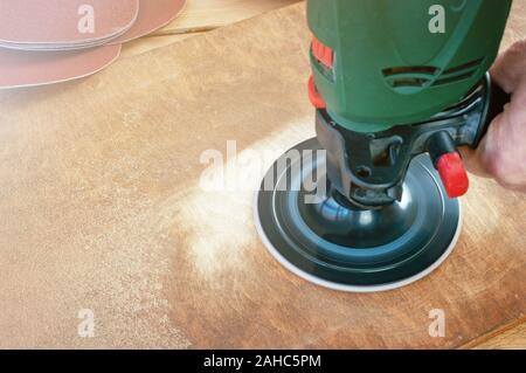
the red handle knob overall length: 25 mm
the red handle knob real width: 14 mm
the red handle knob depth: 595 mm
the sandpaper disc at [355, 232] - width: 128 mm
